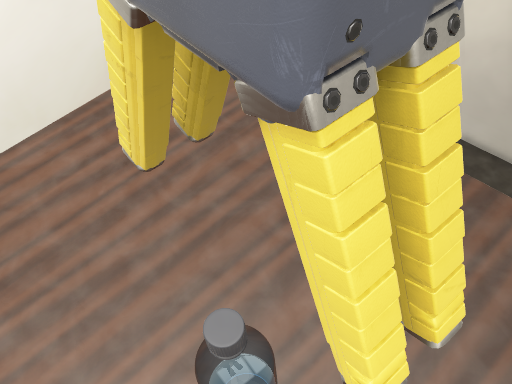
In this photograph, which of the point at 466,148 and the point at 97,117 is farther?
the point at 466,148

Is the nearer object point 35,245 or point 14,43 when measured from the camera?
point 35,245

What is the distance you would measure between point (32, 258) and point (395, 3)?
0.641 meters

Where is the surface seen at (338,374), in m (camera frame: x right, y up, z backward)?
(0.088, -0.194, -0.500)

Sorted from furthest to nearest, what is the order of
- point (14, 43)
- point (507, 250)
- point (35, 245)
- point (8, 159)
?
point (14, 43)
point (8, 159)
point (35, 245)
point (507, 250)

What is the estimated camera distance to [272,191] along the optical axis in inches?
26.29

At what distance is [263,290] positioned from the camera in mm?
569

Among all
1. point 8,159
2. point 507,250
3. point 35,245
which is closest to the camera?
point 507,250

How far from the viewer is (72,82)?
119.1 cm

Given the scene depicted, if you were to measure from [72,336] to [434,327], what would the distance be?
1.638 feet

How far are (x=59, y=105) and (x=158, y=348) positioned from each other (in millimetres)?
868

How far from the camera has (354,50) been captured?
8.5 cm

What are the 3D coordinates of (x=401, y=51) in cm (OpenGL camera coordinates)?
(3.0, 2.9, -9.7)

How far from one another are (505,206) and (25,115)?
41.48 inches

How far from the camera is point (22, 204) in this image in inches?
27.08

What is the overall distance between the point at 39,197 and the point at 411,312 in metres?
0.654

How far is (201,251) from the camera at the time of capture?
61.2 cm

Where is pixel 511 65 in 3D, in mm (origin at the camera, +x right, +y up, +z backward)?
(771, 382, -1422)

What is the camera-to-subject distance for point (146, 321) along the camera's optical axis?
555mm

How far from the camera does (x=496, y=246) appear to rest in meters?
0.584

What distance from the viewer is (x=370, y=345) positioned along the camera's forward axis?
12.8cm

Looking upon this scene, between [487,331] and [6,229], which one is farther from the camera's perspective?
[6,229]
